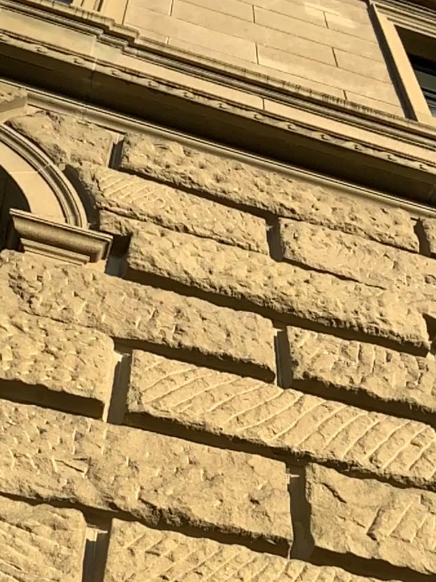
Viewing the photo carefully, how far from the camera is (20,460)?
337 centimetres

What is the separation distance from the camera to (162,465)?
3.55m

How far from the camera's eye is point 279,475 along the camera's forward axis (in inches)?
145

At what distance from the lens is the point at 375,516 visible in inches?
143

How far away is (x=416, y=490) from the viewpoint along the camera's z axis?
3.82m
